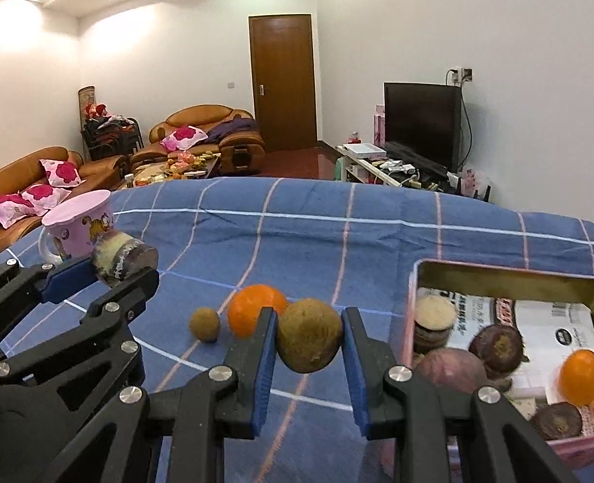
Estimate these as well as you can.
Which is further off, point 547,120 or point 319,315?
=> Point 547,120.
In terms of depth, which comes first from the camera: point 504,357 or point 382,291?
=> Point 504,357.
Depth estimate for point 469,145, please. Give it in inches.
=> 52.9 inches.
For this image, is the camera closer to point 240,75 or not, when compared with point 420,66? (yes/no)
=> No.
Estimate the real-world distance between point 382,291 and point 319,315. Give it in inches.
=> 6.2 inches.
